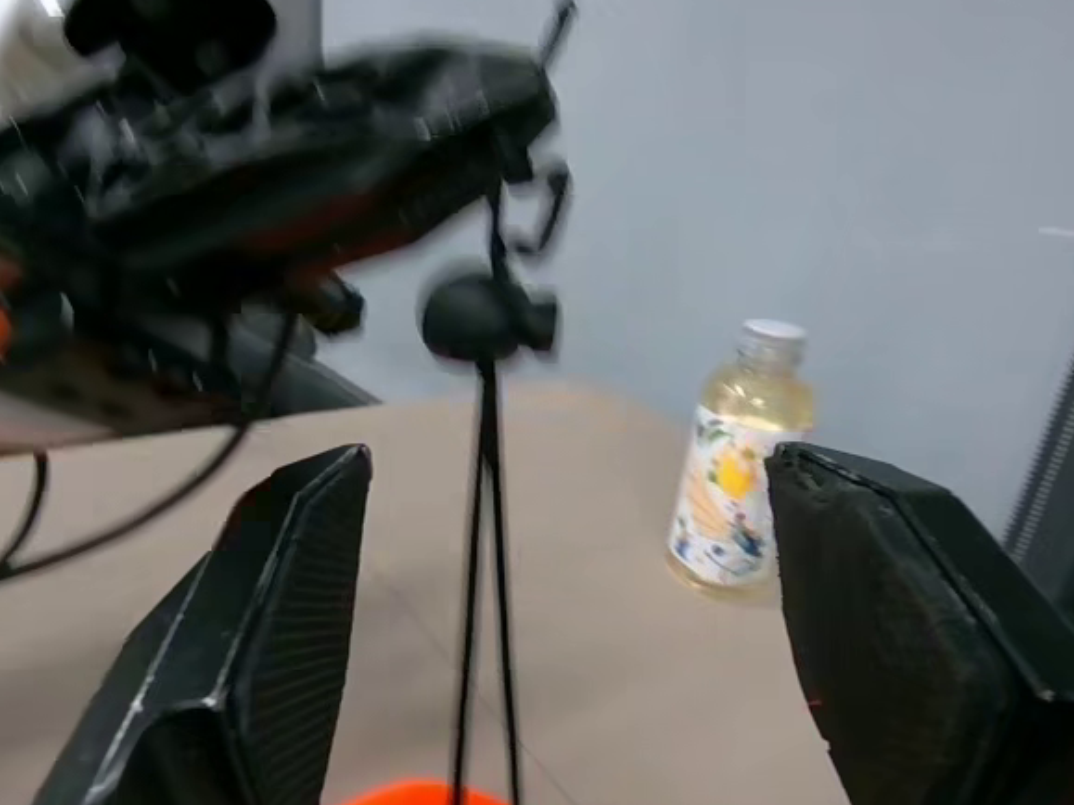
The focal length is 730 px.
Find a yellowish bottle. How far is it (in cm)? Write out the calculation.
Pixel: (757, 407)
Endpoints: (709, 591), (780, 322)
Size in pixels = √((780 - 709)² + (591 - 322)²) = 278 px
Real size ≈ 17.3 cm
Distance = focal length × real size / size in pixels = 730 × 17.3 / 278 = 45.4 cm
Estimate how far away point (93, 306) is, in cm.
11.5
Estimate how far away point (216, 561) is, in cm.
6.9
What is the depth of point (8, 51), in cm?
14.3
